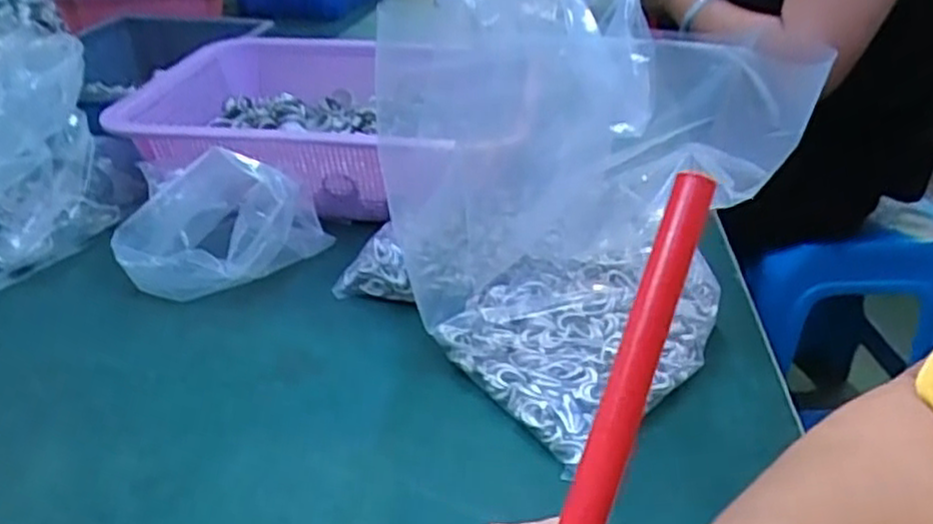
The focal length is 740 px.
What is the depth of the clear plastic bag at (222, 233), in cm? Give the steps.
Endpoints: (132, 283), (300, 184)
True size ~ 12.8 cm
Size in pixels = sqrt((300 - 132)**2 + (283 - 184)**2) = 195 px
Distance from the camera = focal length * true size / size in pixels = 740 * 12.8 / 195 = 48.6 cm
